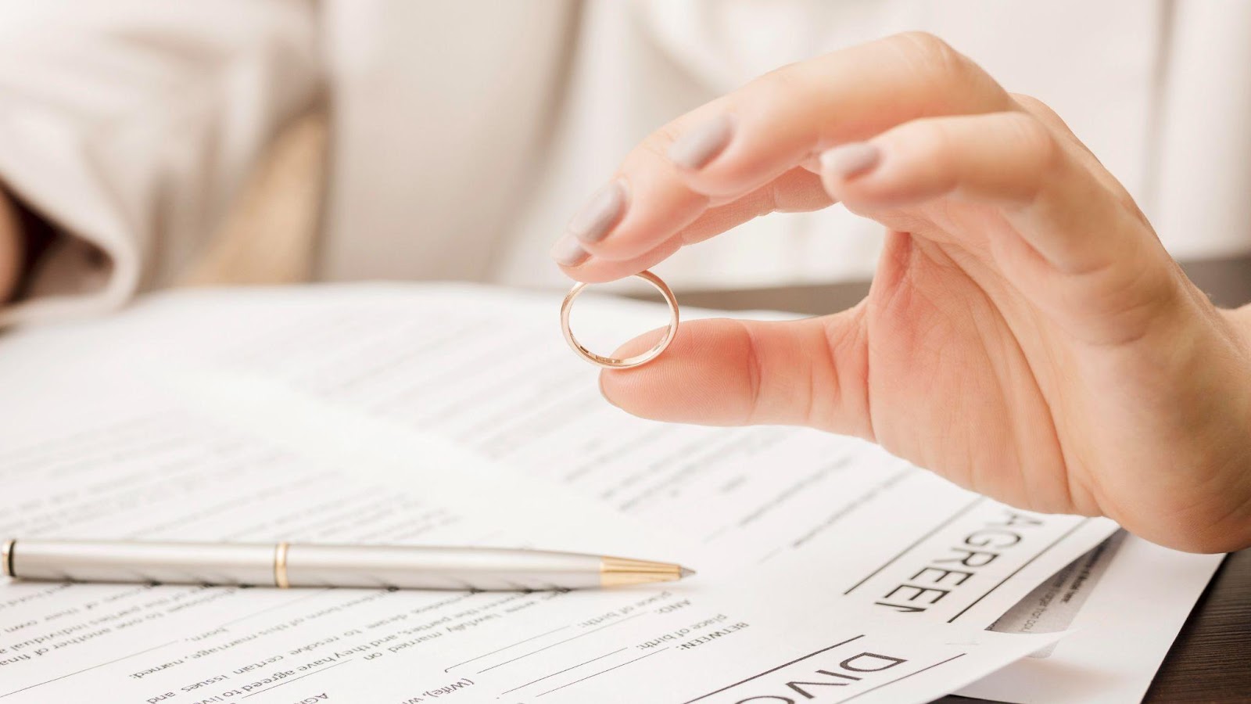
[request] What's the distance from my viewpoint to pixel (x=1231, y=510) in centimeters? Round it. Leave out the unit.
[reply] 24
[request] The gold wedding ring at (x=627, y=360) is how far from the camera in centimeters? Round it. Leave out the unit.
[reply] 27
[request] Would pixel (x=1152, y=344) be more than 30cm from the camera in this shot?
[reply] no
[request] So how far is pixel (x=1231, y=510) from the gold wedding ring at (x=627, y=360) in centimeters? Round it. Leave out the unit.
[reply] 10
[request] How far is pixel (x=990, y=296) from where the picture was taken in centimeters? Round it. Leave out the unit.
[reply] 25
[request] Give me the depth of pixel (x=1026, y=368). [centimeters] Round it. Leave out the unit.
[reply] 25
